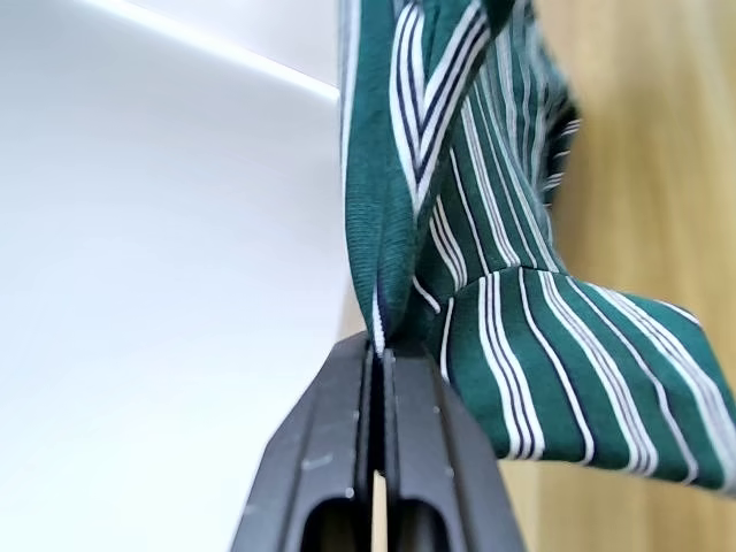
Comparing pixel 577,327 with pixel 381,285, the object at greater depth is pixel 577,327.
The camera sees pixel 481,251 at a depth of 15.4 cm.
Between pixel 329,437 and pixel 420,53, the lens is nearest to pixel 329,437.
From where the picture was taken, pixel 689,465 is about 11.6 cm away.
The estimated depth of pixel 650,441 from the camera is 11.3 cm.
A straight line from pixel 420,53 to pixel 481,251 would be 8.3 cm long.
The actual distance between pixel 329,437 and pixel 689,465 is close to 13.2 cm.
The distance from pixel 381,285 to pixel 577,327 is 9.2 cm.
